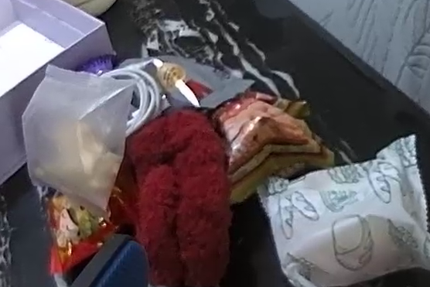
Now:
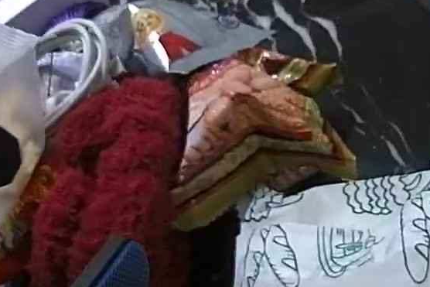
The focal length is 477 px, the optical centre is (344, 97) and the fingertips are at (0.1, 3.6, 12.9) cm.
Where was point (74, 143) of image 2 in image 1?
[153, 151]
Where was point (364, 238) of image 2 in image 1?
[348, 193]
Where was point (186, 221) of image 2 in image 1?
[232, 198]
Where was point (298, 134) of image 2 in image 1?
[299, 141]
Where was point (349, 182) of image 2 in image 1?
[329, 168]
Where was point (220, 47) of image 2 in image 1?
[224, 90]
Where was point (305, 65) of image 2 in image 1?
[285, 102]
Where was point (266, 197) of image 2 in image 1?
[278, 181]
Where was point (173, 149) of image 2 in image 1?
[224, 152]
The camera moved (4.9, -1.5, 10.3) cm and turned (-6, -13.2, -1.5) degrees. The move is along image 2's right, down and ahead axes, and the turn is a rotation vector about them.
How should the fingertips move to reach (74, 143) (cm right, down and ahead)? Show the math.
Same point in image 1: (153, 151)
Lens distortion: too large to triangulate
Depth by eye ≈ 14.5 cm
Right of the camera ≈ -9.3 cm
Down from the camera ≈ 1.6 cm
Offset = (right, down, depth) - fingertips = (-9.3, 1.6, 14.5) - (0.1, 3.6, 12.9) = (-9.4, -2.0, 1.6) cm
Is that point where the fingertips would close? no
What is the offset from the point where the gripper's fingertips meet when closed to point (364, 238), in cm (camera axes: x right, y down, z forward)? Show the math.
Same point in image 1: (348, 193)
Lens distortion: small
Without the rotation = (348, 193) rotated by (6, 13.2, 1.5) degrees = (457, 145)
Disparity in x = 457 - 364 = 93 px
Pixels from centre = 457 - 344 = 113 px
Depth = (focal length · move right - pixels from centre · move ahead) / disparity = (477 · 4.9 - 113 · 10.3) / 93 = (2337.3 - 1163.9) / 93 = 1173.4 / 93 = 12.6 cm
Right of the camera = (x - centre x) · depth / focal length = (364 - 344) · 12.6 / 477 = 0.5 cm
Down from the camera = (y - centre y) · depth / focal length = (238 - 97) · 12.6 / 477 = 3.7 cm
Offset = (right, down, depth) - fingertips = (0.5, 3.7, 12.6) - (0.1, 3.6, 12.9) = (0.4, 0.1, -0.3) cm
Is that point where the fingertips would close? yes
